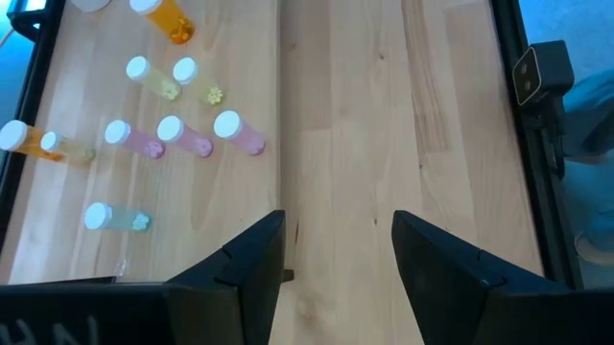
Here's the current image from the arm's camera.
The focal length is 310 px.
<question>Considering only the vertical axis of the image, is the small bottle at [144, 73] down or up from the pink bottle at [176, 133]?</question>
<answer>up</answer>
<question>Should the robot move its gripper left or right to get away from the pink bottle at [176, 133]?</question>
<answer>right</answer>
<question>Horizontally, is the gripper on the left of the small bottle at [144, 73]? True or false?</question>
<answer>false</answer>
